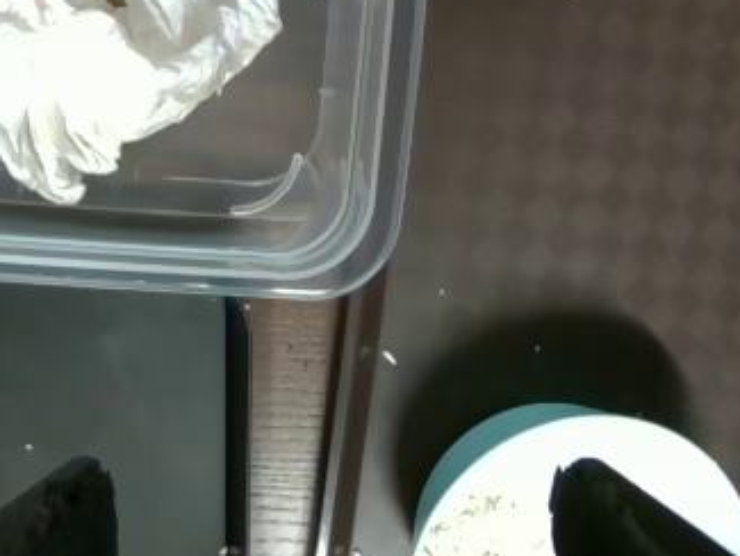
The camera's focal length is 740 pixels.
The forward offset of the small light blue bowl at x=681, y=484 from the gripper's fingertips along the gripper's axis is 11.5 centimeters.
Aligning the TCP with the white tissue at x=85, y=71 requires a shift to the left.
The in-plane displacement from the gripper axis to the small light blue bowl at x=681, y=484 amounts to 11.9 centimeters right and 11.2 centimeters down.
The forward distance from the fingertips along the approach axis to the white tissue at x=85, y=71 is 12.5 centimeters.
